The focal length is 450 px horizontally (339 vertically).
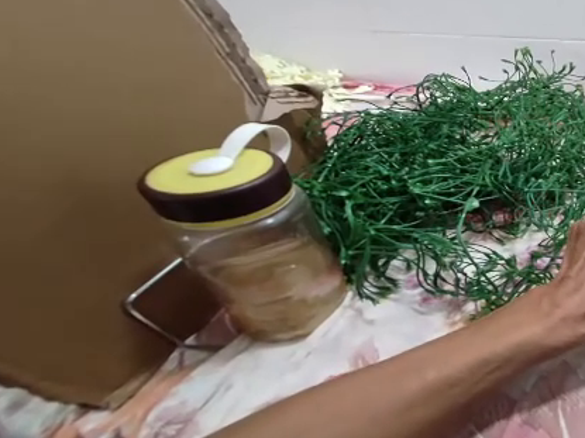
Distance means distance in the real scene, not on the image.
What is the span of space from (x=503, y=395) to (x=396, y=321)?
11.4 centimetres

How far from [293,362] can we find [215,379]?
0.048 meters

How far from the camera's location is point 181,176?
0.329 meters

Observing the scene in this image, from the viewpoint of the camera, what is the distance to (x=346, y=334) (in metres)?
0.412

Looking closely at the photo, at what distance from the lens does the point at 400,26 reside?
2.296 ft

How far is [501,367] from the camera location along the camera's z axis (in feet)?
0.854

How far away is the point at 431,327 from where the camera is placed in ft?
1.252

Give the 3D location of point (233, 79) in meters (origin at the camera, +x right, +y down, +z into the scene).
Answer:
(-0.048, -0.146, 0.446)

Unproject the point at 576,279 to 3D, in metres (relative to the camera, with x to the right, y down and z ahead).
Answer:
(0.149, 0.058, 0.258)

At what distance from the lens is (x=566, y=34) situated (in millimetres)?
543

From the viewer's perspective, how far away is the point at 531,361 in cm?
25.8

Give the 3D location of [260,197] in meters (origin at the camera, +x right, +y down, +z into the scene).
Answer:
(-0.018, -0.016, 0.328)

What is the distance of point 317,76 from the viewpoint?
0.837 meters

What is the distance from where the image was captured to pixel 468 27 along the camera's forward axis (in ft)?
2.064
